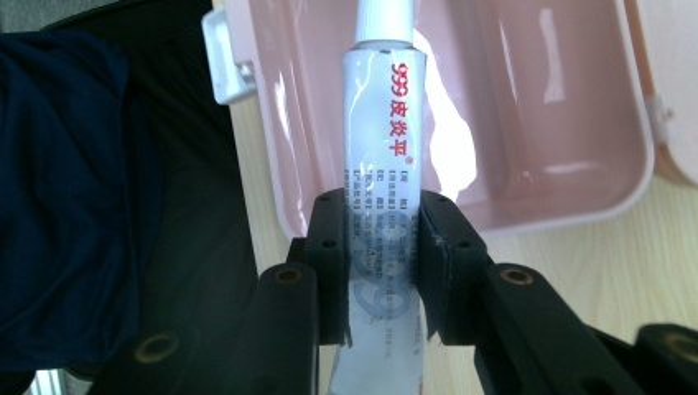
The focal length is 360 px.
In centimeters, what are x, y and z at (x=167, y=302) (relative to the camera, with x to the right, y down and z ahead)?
(-16.9, 9.8, 33.2)

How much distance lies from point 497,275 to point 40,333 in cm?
40.3

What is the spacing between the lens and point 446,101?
0.274m

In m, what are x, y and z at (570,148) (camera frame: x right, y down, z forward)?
(0.167, -0.036, 0.268)

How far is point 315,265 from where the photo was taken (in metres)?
0.075

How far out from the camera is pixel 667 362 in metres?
0.053

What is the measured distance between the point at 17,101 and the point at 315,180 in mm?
264

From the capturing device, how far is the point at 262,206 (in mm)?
286

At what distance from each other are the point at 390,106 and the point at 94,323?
36.4 centimetres

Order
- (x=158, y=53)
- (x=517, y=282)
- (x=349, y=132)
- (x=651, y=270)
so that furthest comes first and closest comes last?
(x=158, y=53) → (x=651, y=270) → (x=349, y=132) → (x=517, y=282)

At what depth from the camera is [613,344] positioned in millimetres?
63

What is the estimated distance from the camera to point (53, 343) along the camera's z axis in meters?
0.321

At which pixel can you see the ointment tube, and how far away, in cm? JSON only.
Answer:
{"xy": [382, 247], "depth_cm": 9.4}

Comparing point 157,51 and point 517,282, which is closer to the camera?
point 517,282

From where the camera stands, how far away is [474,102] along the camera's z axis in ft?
0.893

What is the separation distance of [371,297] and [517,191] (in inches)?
8.59

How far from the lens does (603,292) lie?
0.268 metres

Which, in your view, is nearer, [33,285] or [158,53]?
[33,285]
